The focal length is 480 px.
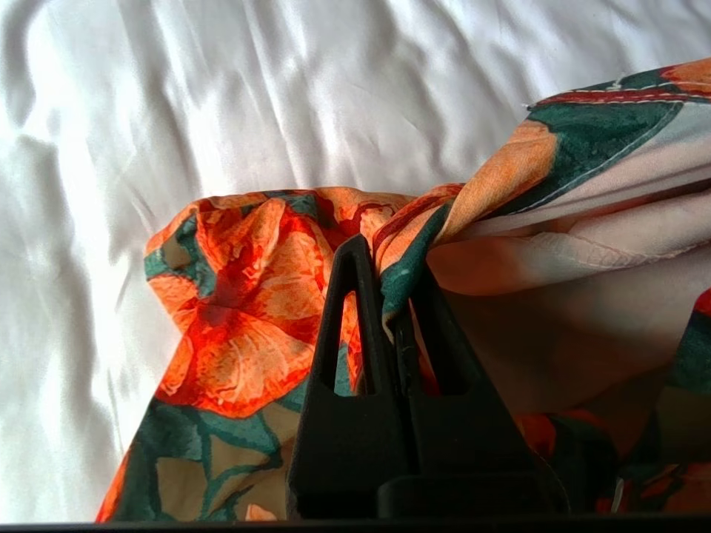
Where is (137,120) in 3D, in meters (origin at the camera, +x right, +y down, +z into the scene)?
(-0.109, -0.073, 0.235)

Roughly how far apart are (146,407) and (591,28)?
316 millimetres

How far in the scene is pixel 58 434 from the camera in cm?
19.8

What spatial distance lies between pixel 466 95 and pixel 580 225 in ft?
0.476

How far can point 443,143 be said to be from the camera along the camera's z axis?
0.847ft

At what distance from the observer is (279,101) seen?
248mm

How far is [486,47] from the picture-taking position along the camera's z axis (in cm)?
27.5

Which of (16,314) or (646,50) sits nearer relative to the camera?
(16,314)

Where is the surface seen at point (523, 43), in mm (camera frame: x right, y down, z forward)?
(95, -127, 279)

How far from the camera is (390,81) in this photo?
0.855 ft

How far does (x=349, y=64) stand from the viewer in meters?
0.259

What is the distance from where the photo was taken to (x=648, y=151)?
12.1 centimetres

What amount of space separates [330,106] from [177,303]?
128 millimetres

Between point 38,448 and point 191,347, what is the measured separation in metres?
0.080

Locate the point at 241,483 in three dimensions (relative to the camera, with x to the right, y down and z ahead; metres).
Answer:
(-0.045, 0.085, 0.185)

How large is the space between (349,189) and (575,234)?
10.9 centimetres

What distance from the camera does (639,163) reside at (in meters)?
0.122

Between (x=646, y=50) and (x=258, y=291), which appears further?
(x=646, y=50)

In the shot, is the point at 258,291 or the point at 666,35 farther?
the point at 666,35

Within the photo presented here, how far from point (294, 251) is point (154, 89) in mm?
118

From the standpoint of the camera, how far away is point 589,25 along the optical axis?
11.33 inches
